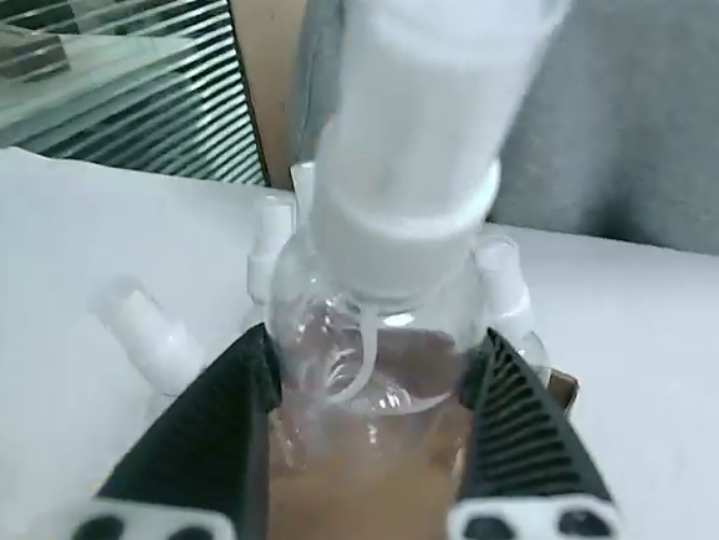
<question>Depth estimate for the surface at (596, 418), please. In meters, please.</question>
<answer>0.320 m.</answer>
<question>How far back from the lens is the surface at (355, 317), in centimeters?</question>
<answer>11.6 cm.</answer>
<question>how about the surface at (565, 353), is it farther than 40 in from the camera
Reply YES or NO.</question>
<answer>NO.</answer>
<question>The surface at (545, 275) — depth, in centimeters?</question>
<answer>43.5 cm.</answer>
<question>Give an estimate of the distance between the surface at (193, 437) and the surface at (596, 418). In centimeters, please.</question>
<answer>28.4 cm.</answer>
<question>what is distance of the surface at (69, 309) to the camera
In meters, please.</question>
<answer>0.440 m.</answer>
